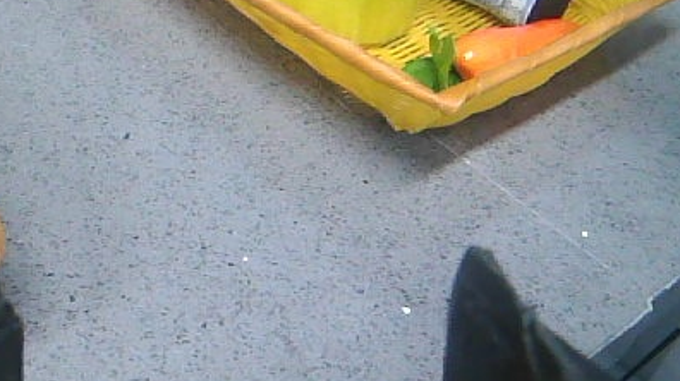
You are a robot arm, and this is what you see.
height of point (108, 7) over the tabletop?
0.0 cm
